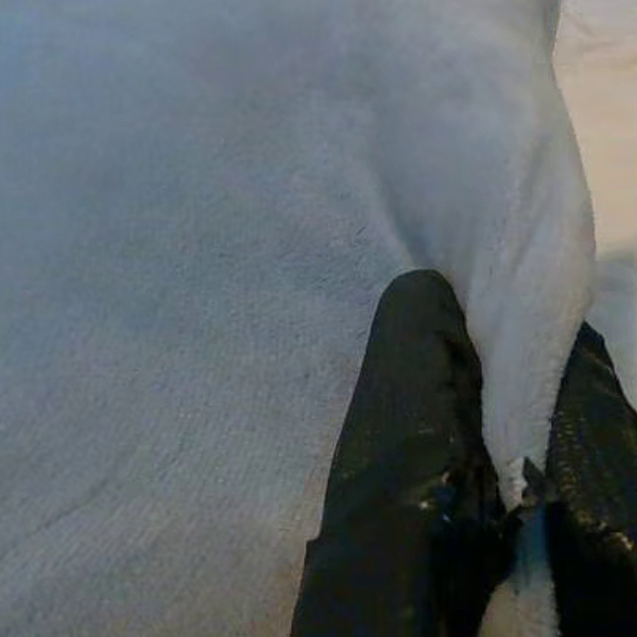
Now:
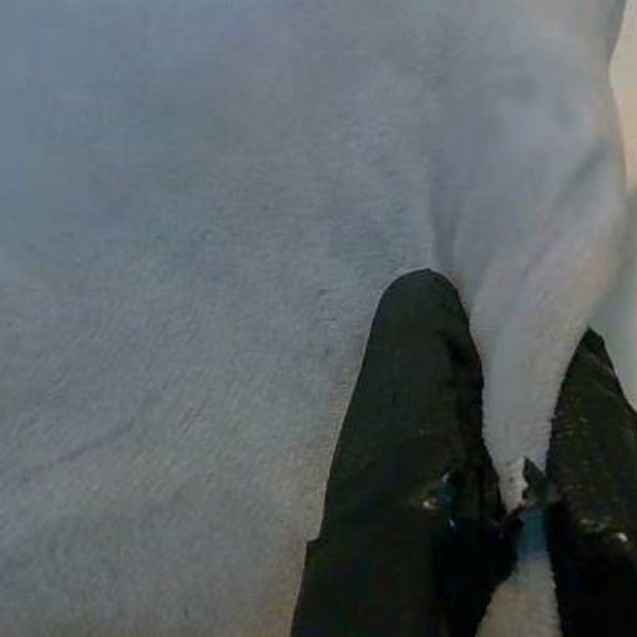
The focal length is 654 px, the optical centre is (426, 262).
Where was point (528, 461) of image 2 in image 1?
on the gripper
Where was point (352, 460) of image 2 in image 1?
on the gripper
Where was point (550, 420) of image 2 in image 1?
on the gripper
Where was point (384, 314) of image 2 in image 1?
on the gripper
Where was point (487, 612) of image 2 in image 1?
on the gripper
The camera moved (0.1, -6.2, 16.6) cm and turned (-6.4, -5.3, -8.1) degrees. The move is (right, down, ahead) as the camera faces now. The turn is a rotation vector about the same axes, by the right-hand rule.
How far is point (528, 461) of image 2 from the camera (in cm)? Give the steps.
In image 1: it moves with the camera, so can't triangulate
Depth by eye ~ 6.2 cm
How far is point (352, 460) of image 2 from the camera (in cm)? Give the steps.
In image 1: it moves with the camera, so can't triangulate
Depth by eye ~ 6.4 cm
